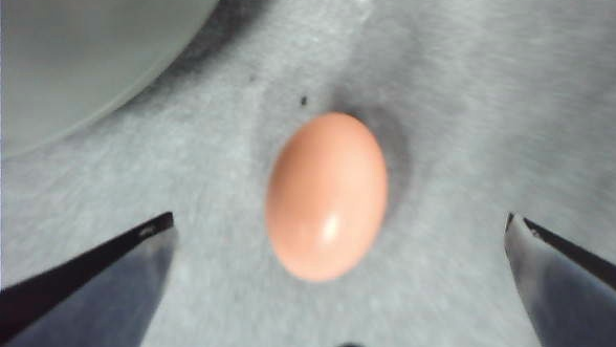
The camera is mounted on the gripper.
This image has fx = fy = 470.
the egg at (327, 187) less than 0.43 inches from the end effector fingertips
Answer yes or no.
no
